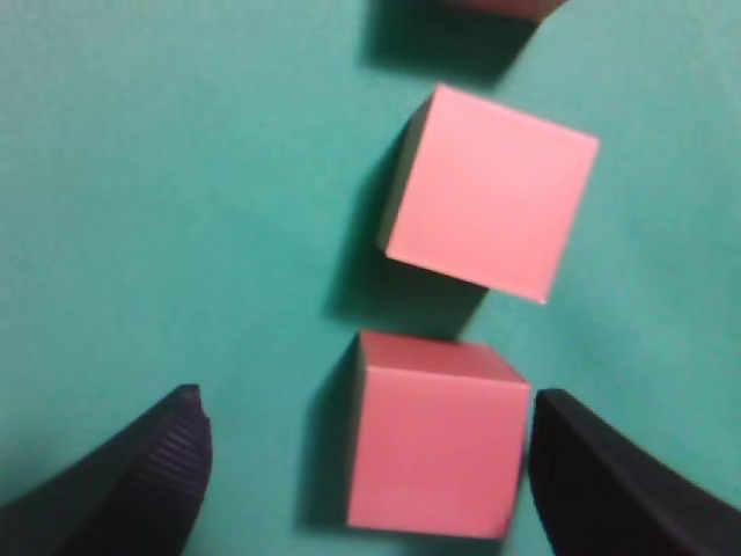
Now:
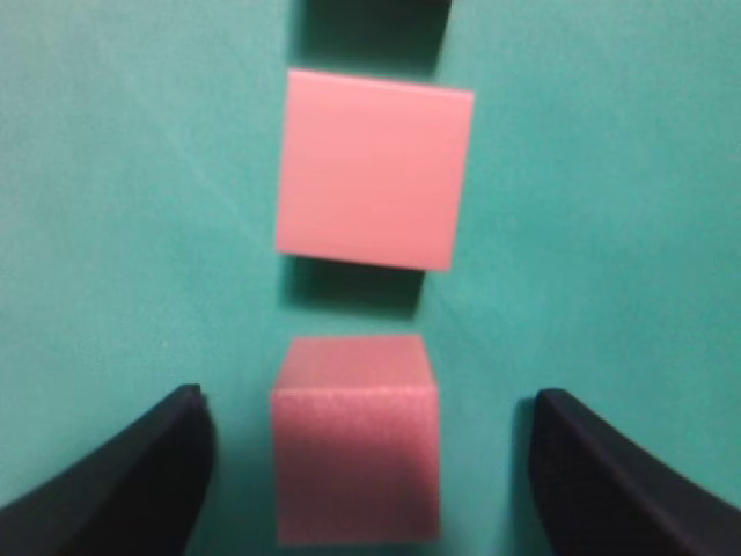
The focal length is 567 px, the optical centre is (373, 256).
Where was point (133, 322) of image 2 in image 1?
[689, 336]
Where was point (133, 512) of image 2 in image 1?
on the gripper
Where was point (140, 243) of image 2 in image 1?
[714, 263]
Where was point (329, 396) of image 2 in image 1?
moved
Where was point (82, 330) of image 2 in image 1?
[641, 338]
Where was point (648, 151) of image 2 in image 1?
out of view
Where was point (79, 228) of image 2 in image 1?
[663, 243]
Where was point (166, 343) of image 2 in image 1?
[713, 359]
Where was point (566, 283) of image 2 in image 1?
out of view
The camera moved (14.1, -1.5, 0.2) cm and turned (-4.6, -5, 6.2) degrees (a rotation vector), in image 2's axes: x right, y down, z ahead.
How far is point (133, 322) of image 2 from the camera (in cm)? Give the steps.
In image 1: (689, 336)
Lens distortion: small
With the camera's turn undone = (689, 336) rotated by (4.6, 5, -6.2) degrees = (760, 254)
Disparity in x = 760 - 133 = 627 px
Pixels from centre = 760 - 373 = 387 px
Depth = (focal length * move right - pixels from centre * move ahead) / disparity = (567 * 14.1 - 387 * 0.2) / 627 = (7994.7 - 77.4) / 627 = 7917.3 / 627 = 12.6 cm
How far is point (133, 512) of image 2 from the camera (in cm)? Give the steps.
In image 1: it moves with the camera, so can't triangulate
Depth: about 8.4 cm
